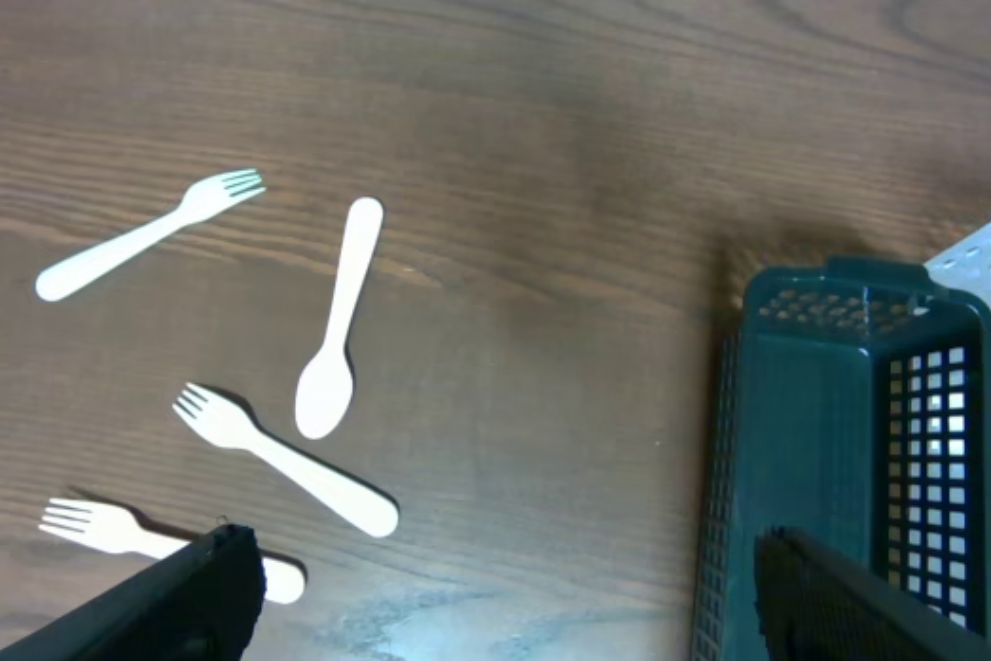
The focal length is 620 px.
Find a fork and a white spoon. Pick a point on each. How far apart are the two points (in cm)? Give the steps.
Fork: at (222, 190), depth ≈ 41.5 cm
White spoon: at (328, 381), depth ≈ 39.0 cm
Offset in the image plane ≈ 15.1 cm
Depth offset = 41.5 - 39.0 = 2.5 cm
Total distance = sqrt(offset in the image plane^2 + depth offset^2) = sqrt(15.1^2 + 2.5^2) = 15.3 cm
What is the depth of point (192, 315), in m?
0.400
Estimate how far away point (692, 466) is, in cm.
38.3
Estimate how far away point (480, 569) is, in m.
0.371
